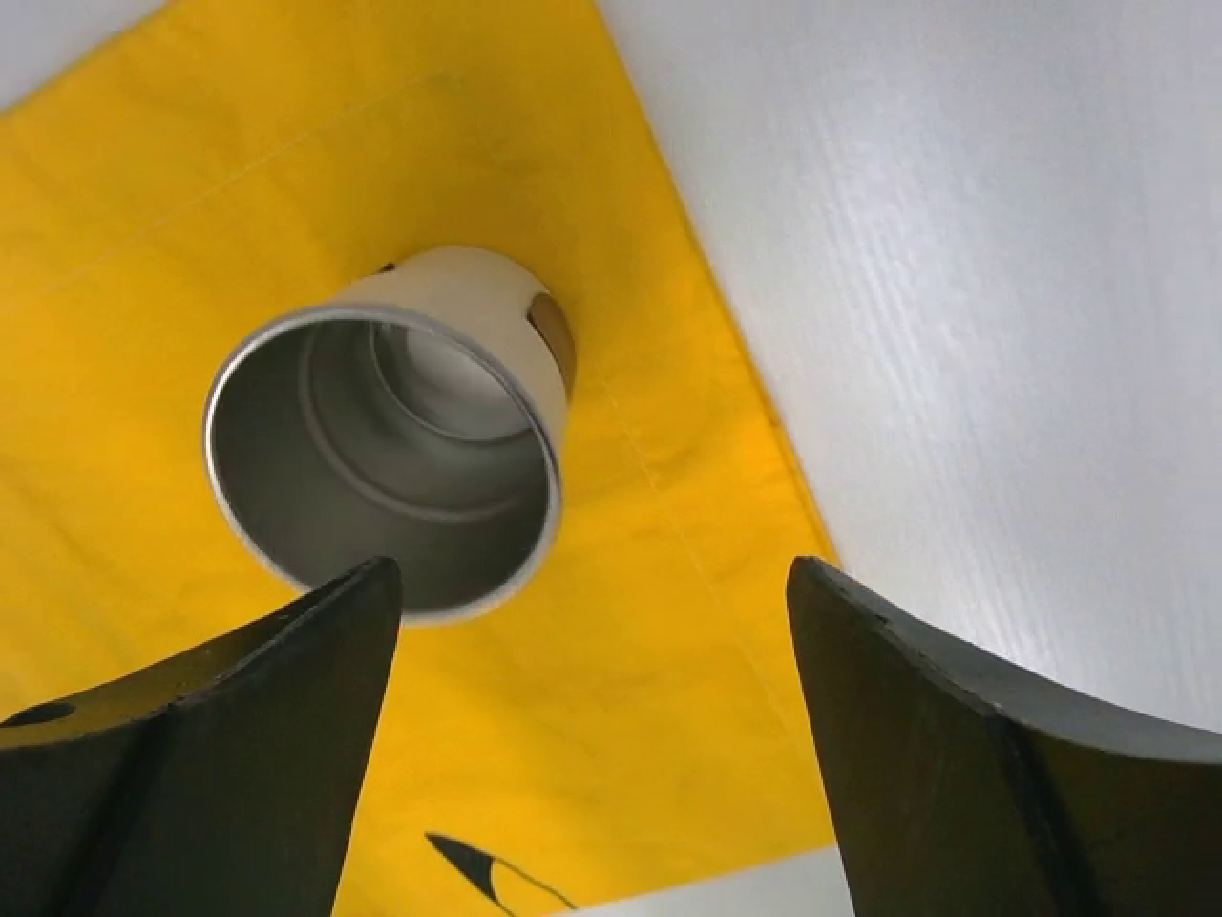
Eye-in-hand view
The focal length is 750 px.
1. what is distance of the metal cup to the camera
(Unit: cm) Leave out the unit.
23.4
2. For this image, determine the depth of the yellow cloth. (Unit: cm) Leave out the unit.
29.9
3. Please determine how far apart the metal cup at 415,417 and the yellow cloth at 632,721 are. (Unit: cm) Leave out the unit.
15.1
